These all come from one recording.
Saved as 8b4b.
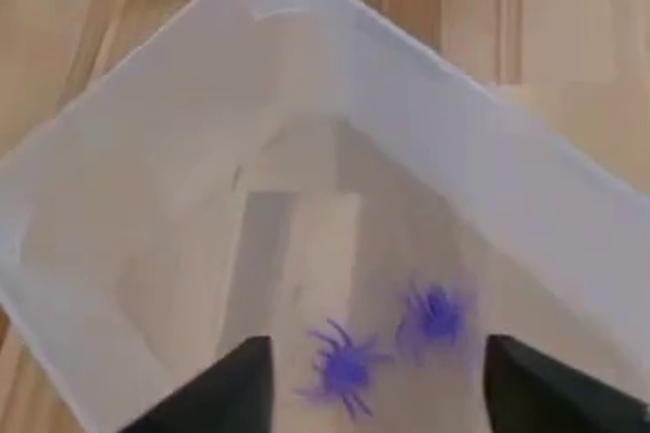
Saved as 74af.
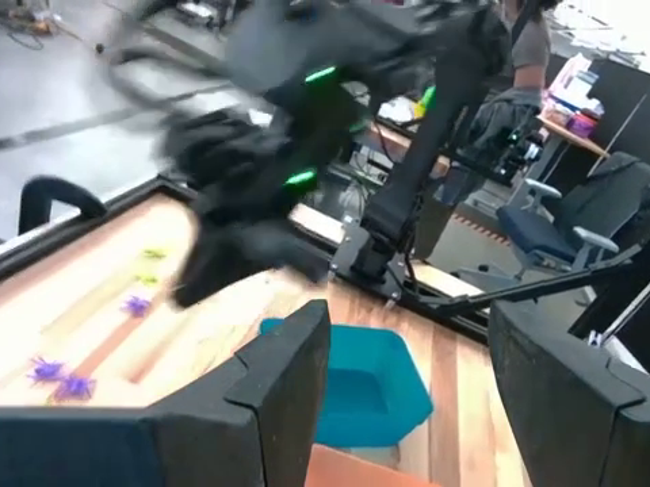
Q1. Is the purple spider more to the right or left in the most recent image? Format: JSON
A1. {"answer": "left"}

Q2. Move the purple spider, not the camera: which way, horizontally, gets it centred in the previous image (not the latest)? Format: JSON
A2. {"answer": "left"}

